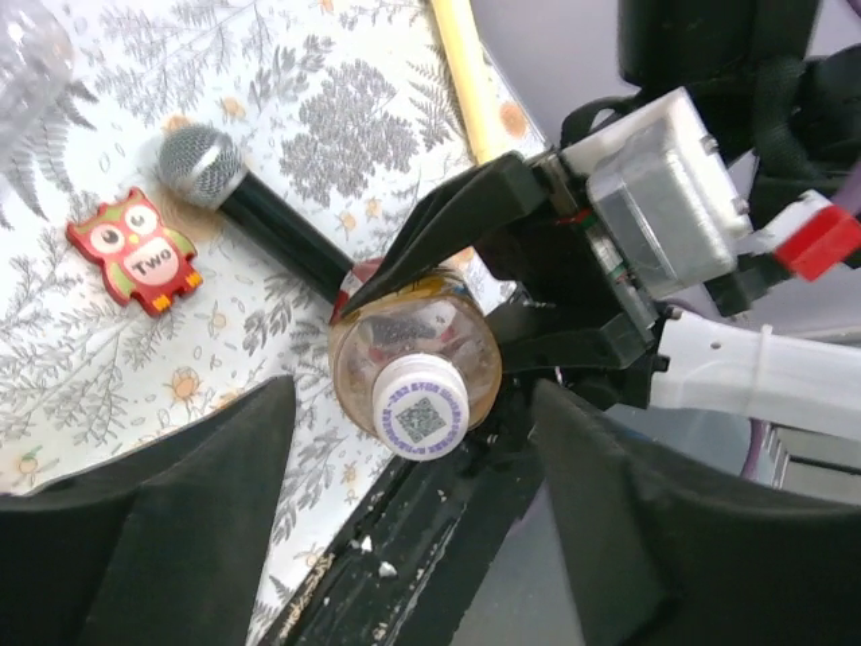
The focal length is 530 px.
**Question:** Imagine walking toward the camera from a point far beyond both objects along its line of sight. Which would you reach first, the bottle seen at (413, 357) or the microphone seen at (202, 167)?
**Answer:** the microphone

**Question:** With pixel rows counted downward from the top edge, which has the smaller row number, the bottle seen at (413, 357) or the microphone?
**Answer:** the microphone

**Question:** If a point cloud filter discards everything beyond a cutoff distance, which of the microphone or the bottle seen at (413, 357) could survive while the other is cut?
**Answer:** the bottle

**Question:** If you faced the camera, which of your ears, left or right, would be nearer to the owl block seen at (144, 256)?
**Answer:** right

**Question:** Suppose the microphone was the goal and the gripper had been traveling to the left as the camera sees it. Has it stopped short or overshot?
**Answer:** stopped short

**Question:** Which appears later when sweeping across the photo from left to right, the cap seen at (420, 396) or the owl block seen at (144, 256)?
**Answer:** the cap

